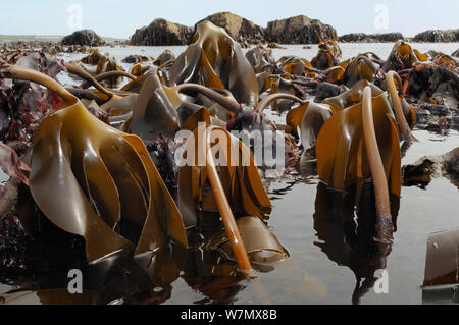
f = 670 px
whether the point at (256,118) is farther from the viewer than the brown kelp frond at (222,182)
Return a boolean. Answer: True
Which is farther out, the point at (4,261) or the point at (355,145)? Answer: The point at (355,145).
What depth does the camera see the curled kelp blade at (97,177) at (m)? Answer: Approx. 1.84 m.
